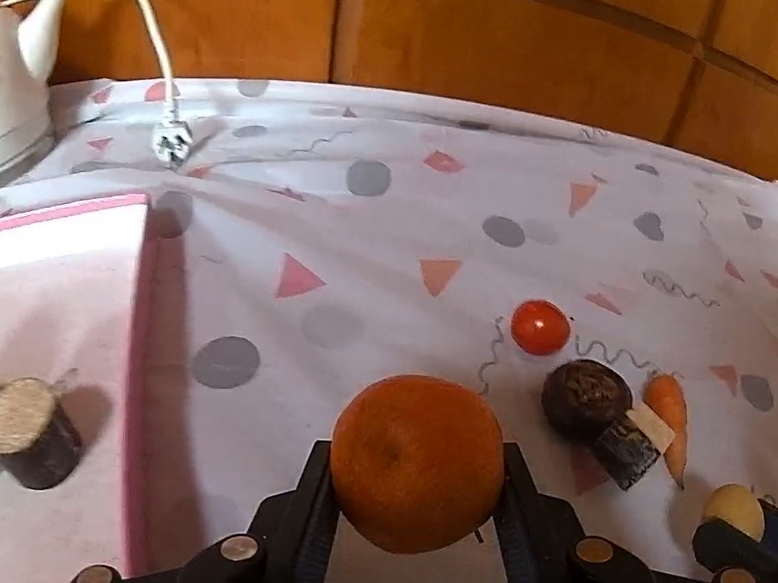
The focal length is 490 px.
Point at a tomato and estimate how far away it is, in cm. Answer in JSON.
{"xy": [538, 325], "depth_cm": 23.9}
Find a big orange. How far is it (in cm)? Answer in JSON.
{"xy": [418, 463], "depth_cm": 9.4}
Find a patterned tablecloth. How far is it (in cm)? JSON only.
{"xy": [576, 245], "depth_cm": 33.8}
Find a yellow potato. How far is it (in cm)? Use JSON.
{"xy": [735, 508], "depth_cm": 14.7}
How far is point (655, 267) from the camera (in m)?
0.339
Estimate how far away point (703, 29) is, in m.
0.400
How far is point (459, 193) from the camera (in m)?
0.341
